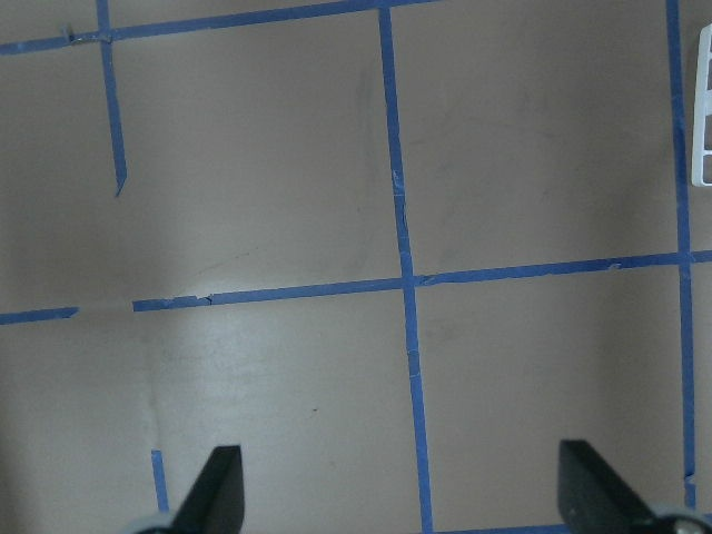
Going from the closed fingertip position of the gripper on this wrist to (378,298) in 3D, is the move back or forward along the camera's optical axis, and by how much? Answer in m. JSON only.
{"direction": "forward", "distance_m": 0.299}

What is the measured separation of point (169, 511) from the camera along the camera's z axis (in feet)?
1.598

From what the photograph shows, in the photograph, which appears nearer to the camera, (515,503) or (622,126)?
(622,126)

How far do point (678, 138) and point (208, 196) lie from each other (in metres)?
0.407

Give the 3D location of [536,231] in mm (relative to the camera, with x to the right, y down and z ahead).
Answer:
(151, -28, 447)

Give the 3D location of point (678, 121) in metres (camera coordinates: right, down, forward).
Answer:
(0.267, -0.120, 0.432)

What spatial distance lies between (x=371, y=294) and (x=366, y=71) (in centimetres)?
19.2

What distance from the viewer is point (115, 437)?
18.99 inches

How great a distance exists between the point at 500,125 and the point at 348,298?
0.199m

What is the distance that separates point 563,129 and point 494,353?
0.202 m

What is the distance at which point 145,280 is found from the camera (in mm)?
466

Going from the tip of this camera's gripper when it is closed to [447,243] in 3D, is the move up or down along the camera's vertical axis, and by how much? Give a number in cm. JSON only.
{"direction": "up", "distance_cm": 7.8}

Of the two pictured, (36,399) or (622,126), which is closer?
(622,126)

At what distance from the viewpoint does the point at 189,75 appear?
1.465 ft

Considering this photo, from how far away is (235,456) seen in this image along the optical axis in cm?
13.9

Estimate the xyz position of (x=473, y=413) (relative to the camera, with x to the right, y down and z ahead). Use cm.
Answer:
(10.0, 13.5, 46.5)

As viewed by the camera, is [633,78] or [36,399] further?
[36,399]

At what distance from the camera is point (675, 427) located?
0.458m

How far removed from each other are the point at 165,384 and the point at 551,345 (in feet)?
1.155

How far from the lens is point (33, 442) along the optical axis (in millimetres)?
487

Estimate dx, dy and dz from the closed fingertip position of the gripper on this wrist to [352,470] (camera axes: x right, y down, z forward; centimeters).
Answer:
(-2.0, 13.1, 31.5)

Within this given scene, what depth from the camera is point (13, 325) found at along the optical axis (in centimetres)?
47.6

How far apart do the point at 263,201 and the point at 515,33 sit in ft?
0.847

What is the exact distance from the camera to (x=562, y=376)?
45.8cm

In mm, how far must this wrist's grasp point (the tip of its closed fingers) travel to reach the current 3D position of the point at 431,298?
302
